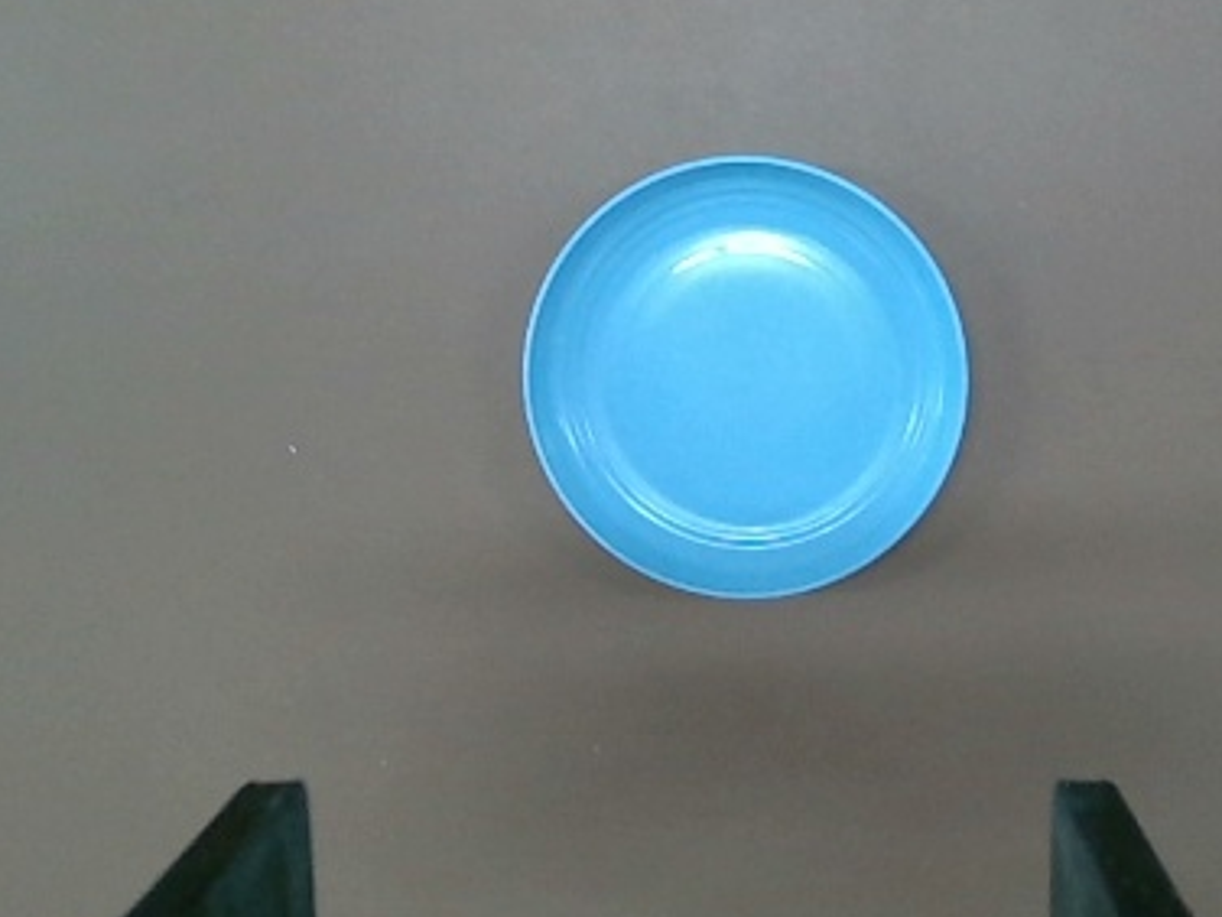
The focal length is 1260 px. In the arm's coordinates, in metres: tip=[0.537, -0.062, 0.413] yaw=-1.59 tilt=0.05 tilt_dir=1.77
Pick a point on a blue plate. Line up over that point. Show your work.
Blue plate: at (742, 352)
Where the gripper would land: (790, 379)
Error right in the image ~ -0.021 m
Error up in the image ~ 0.012 m
Image right, in the arm's axes = (cos(yaw), sin(yaw)) = (cos(-1.59), sin(-1.59)) = (-0.019, -1.000)
Image up, in the arm's axes = (-sin(yaw), cos(yaw)) = (1.000, -0.019)
Move = error right * image right + error up * image up = -0.021 * (-0.019, -1.000) + 0.012 * (1.000, -0.019) = (0.012, 0.021) m
New position = tip + move = (0.537, -0.062) + (0.012, 0.021) = (0.549, -0.041) m
Distance to move = sqrt(0.012**2 + 0.021**2) = 0.024 m
Lined up to begin with (within 0.02 m)? 0.024 >= 0.02, so no
